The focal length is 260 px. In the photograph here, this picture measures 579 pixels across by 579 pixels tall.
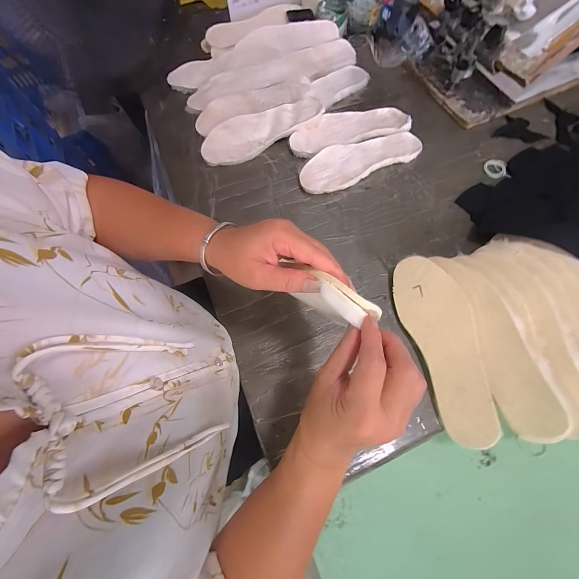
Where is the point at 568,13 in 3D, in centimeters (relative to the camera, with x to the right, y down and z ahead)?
(55.4, -54.8, 52.1)

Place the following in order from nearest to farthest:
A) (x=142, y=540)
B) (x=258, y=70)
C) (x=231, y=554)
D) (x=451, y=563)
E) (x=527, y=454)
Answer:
(x=142, y=540) → (x=231, y=554) → (x=451, y=563) → (x=527, y=454) → (x=258, y=70)

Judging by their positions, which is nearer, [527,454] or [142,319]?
[142,319]

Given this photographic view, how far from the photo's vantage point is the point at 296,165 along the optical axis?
57.3cm

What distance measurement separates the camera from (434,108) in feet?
2.100

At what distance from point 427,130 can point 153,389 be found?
724 mm

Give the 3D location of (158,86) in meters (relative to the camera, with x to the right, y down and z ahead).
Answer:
(-0.316, -0.490, 0.633)

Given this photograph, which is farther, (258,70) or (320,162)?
(258,70)

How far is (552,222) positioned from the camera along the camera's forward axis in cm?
48.2

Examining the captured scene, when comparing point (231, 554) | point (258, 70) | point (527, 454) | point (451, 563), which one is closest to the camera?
point (231, 554)

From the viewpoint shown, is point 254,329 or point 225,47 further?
point 225,47

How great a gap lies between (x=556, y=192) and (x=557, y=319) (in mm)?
291

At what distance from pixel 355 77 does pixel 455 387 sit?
71.7 centimetres

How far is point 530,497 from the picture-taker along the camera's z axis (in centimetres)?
39.1

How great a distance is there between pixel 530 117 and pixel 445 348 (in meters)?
0.650

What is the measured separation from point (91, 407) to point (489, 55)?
89.2cm

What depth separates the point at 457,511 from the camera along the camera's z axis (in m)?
0.388

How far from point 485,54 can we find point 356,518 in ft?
3.001

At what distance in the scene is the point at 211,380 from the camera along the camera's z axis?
0.301 meters

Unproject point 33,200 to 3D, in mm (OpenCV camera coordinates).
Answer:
(-215, -75, 220)

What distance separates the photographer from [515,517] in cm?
38.1

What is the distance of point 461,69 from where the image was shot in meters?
0.585

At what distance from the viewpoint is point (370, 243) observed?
50.5 cm
